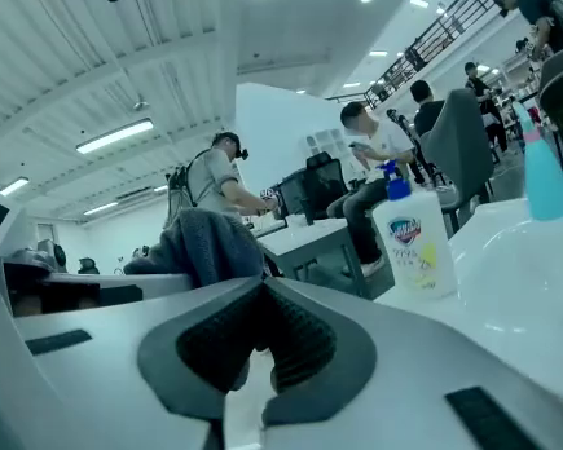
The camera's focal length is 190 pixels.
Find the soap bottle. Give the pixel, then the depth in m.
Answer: (417,238), 0.23 meters
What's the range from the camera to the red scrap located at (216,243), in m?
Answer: This image doesn't seem to have a red scrap in it.
